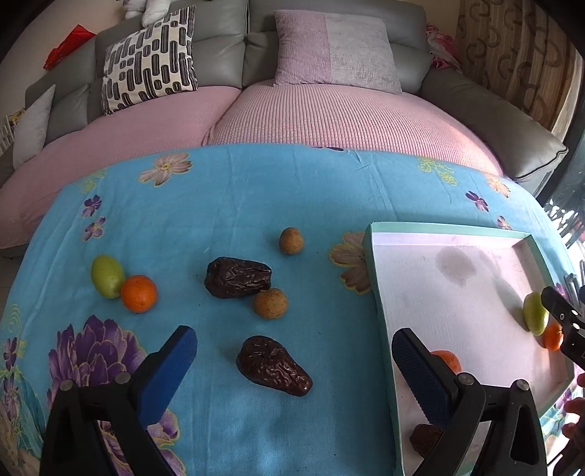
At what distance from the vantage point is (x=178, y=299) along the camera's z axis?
185mm

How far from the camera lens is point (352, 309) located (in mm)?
185

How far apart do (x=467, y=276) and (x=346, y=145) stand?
29.0 cm

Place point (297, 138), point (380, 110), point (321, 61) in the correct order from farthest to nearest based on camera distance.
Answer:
1. point (321, 61)
2. point (380, 110)
3. point (297, 138)

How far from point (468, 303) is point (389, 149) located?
309 millimetres

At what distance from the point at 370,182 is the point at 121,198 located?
0.345 meters

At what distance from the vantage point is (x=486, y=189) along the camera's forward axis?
0.312 m

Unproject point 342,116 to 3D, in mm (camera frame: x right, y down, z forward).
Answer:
(100, -249, 425)

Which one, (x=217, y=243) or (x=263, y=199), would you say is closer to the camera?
(x=217, y=243)

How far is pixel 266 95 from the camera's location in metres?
0.529

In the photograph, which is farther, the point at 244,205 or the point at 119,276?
the point at 244,205

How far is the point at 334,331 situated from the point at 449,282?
0.430ft

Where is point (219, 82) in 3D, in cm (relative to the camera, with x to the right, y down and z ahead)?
(-26.6, -58.2, 70.6)

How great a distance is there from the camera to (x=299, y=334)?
6.72 inches

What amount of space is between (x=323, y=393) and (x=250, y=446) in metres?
0.067

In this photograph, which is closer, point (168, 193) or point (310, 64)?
point (168, 193)

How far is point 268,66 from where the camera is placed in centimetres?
68.4

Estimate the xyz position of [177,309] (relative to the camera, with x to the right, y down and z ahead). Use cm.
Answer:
(-9.9, 6.0, 17.9)

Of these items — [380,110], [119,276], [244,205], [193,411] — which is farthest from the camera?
[380,110]

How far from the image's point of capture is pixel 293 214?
0.821 ft

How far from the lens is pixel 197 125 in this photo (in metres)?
0.459

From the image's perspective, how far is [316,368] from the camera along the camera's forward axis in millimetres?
153

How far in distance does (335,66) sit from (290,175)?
20.12 inches
